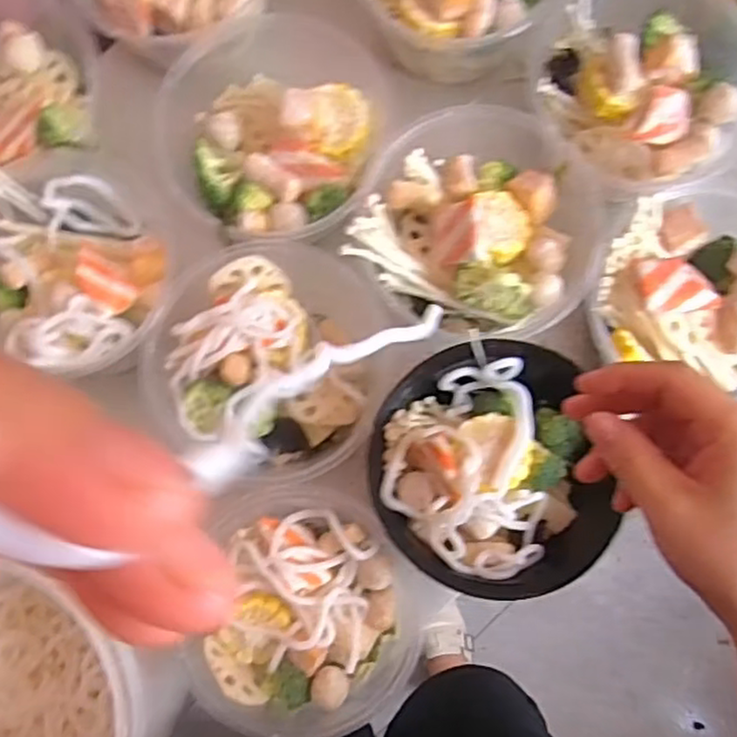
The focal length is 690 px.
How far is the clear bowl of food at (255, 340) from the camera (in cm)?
48.9
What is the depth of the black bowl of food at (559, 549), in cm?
46.8
